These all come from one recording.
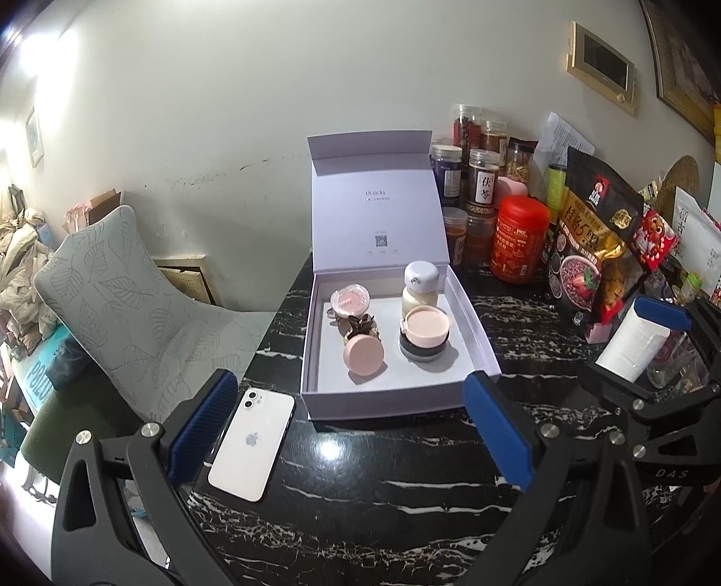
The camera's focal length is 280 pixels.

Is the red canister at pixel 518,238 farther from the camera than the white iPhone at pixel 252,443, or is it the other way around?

the red canister

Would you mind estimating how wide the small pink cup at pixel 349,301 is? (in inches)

2.2 inches

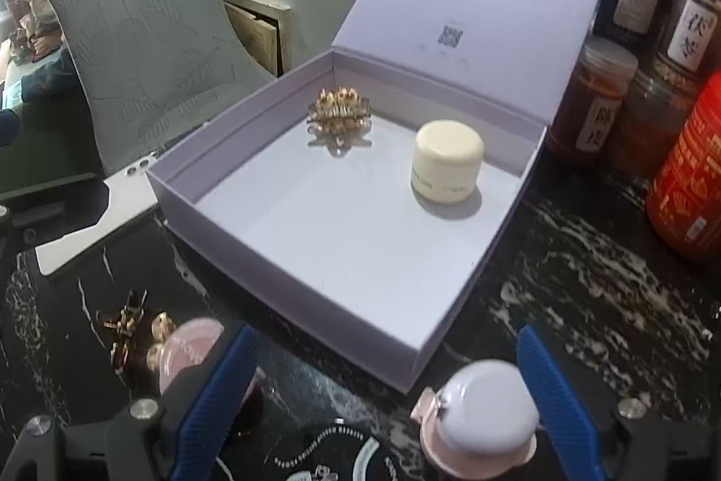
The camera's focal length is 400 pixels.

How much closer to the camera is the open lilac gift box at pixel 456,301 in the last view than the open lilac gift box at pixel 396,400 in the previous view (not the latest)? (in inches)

2.8 inches

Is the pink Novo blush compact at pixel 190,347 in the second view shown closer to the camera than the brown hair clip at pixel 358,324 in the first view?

yes

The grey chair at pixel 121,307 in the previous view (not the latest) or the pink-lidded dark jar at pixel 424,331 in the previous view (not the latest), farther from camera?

the grey chair

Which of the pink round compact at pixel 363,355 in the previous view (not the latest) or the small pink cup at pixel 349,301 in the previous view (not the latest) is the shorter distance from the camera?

the pink round compact

